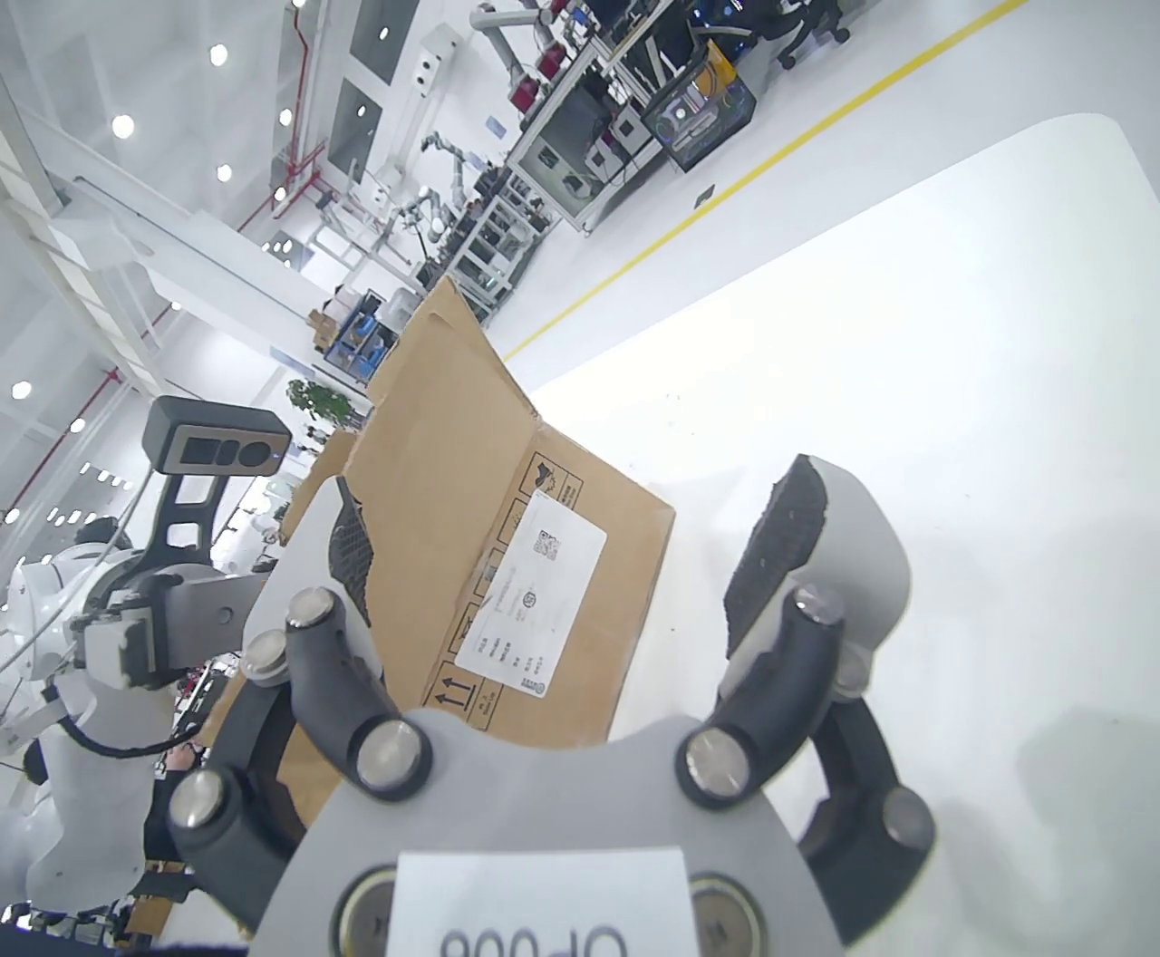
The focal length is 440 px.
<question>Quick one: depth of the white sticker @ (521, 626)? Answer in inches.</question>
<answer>12.0in</answer>
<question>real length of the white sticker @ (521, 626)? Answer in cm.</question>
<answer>12.9cm</answer>
